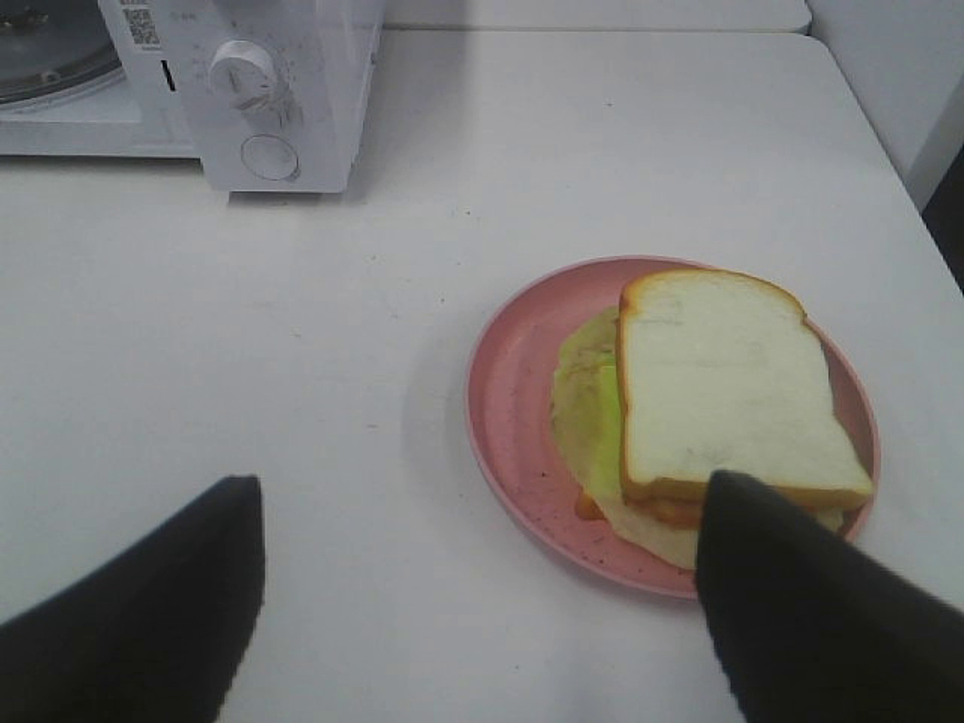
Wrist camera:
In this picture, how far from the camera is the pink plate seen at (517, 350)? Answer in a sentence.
The range from the camera to the pink plate seen at (517, 350) is 17.4 inches.

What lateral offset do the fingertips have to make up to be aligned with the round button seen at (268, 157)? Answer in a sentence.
Compared with the fingertips, the round button seen at (268, 157) sits off to the side by 5.1 inches to the left.

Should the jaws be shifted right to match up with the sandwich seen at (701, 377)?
yes

